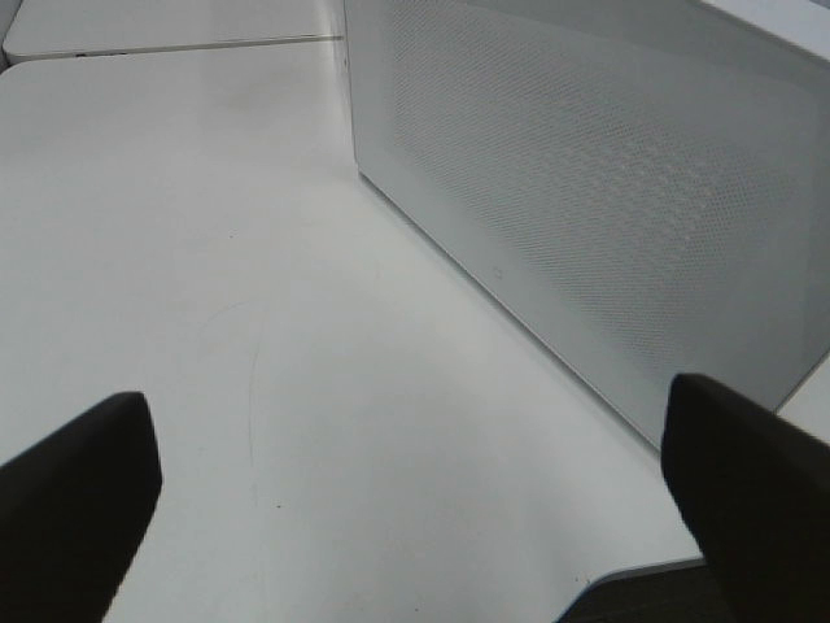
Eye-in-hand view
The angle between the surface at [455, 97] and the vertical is 1°.
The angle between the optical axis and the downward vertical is 37°.
